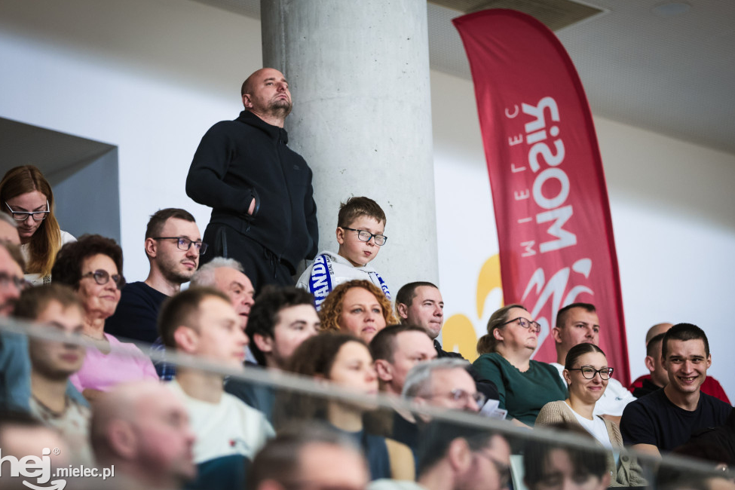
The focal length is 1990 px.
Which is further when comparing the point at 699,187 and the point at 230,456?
the point at 699,187

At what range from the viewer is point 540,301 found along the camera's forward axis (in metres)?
10.7

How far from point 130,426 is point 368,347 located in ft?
6.87

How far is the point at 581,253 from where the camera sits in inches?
425

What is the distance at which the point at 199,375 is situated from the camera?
3046mm

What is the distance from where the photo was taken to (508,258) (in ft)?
34.1

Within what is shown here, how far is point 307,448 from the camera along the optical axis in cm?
306

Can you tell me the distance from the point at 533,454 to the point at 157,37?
30.6 feet

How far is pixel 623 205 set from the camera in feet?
59.8

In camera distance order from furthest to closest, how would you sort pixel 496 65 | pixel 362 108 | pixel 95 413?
pixel 496 65 > pixel 362 108 > pixel 95 413

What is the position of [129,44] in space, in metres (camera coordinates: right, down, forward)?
(-1.50, -1.26, 12.48)

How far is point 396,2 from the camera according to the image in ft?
29.7

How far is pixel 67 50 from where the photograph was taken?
11871mm

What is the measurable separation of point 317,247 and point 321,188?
11.5 inches

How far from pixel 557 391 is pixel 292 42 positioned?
1968 mm

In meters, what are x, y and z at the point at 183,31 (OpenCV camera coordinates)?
(-1.21, -1.41, 13.06)

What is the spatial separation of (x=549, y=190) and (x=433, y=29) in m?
4.32

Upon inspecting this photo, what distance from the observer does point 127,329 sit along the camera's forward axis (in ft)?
21.9

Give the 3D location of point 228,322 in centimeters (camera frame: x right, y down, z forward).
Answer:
(-32, 18, 458)

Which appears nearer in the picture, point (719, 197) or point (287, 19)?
point (287, 19)

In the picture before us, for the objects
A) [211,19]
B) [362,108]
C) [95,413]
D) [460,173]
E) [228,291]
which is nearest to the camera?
[95,413]

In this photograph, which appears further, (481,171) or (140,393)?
(481,171)

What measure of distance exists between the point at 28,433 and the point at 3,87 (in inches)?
345
